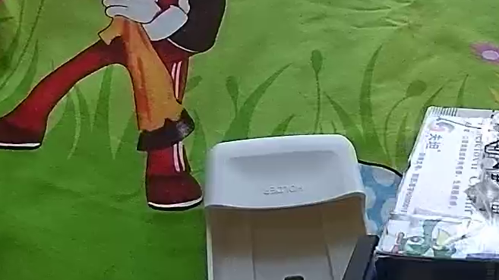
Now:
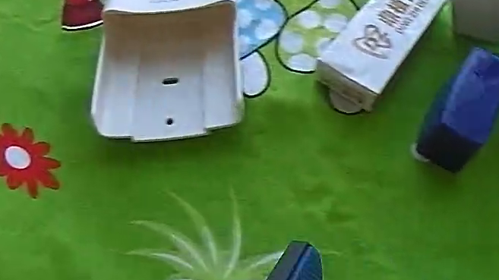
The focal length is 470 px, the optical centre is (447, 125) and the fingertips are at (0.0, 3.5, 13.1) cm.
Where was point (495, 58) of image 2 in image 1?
out of view
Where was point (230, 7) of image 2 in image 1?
[359, 199]
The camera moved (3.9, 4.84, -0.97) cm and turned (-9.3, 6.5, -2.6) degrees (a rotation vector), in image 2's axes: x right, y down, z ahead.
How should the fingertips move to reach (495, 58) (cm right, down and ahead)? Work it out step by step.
Match in image 1: out of view, so can't triangulate
Depth by eye ≈ 21.3 cm
Right of the camera = (x − centre x) × depth / focal length = (495 − 447) × 21.3 / 470 = 2.2 cm
Down from the camera = (y − centre y) × depth / focal length = (58 − 125) × 21.3 / 470 = -3.0 cm
From the fingertips = (right, down, depth) − fingertips = (2.2, -3.0, 21.3) − (0.0, 3.5, 13.1) = (2.2, -6.5, 8.2) cm
Between the fingers? no
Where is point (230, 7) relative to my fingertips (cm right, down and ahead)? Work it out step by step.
Match in image 1: (359, 199)
Lens distortion: too large to triangulate
Depth by eye ≈ 18.2 cm
Right of the camera ≈ -9.3 cm
Down from the camera ≈ -5.1 cm
From the fingertips = (right, down, depth) − fingertips = (-9.3, -5.1, 18.2) − (0.0, 3.5, 13.1) = (-9.3, -8.6, 5.1) cm
Between the fingers? no
